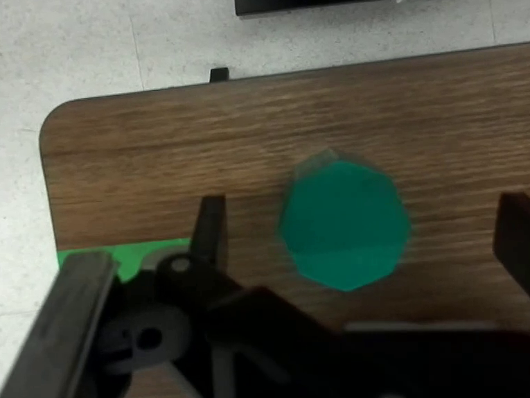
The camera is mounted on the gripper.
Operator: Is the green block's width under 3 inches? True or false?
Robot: true
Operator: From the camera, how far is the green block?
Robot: about 5.7 inches
